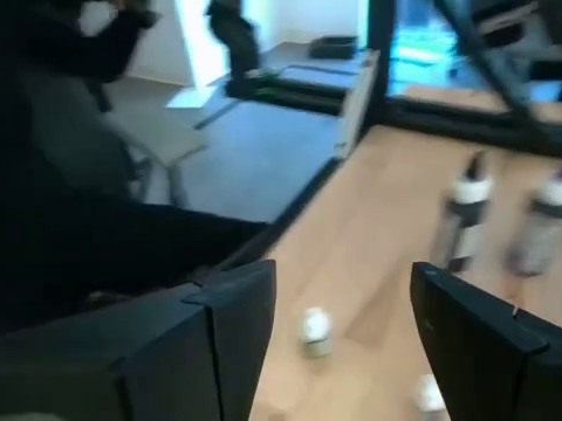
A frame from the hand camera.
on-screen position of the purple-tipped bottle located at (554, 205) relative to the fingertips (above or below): above
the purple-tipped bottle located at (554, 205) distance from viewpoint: 29 cm
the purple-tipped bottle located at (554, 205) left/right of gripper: right
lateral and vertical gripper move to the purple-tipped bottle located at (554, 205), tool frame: right 17 cm / down 4 cm
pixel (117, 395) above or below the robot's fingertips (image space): below
